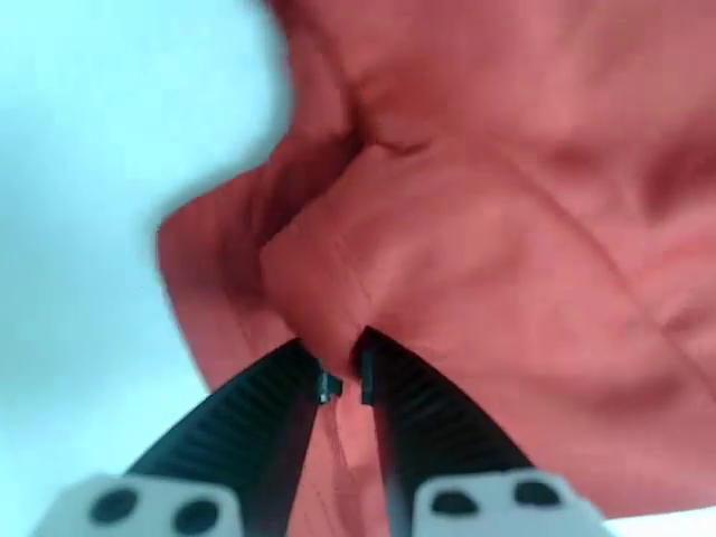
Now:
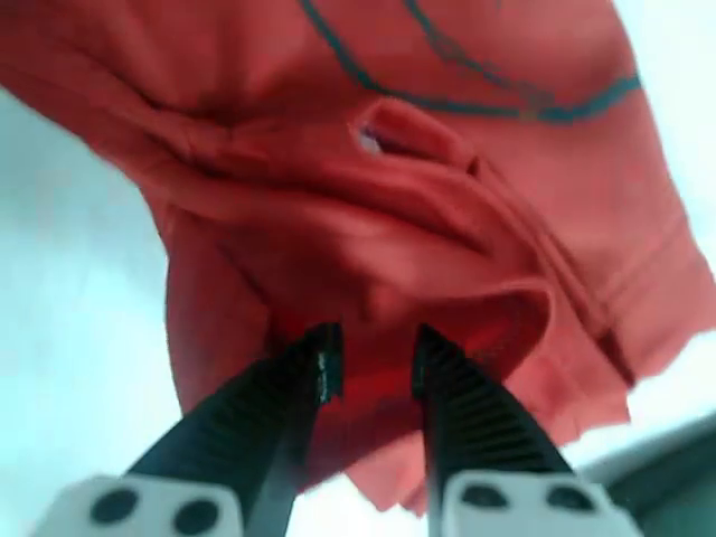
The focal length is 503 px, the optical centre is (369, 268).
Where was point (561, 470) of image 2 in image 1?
on the gripper
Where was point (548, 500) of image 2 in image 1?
on the gripper
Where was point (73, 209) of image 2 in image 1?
[272, 120]
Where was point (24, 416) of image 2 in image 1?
[138, 435]
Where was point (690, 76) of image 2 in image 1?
out of view
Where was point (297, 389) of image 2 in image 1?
on the gripper
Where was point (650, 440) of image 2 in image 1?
out of view
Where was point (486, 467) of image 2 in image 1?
on the gripper
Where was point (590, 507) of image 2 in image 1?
on the gripper
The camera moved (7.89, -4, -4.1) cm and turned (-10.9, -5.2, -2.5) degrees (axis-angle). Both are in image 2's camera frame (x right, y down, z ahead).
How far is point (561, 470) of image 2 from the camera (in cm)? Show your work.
Same point in image 1: it moves with the camera, so can't triangulate
Estimated depth ≈ 8.4 cm
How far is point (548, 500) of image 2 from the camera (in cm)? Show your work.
Same point in image 1: it moves with the camera, so can't triangulate
Estimated depth ≈ 7.5 cm
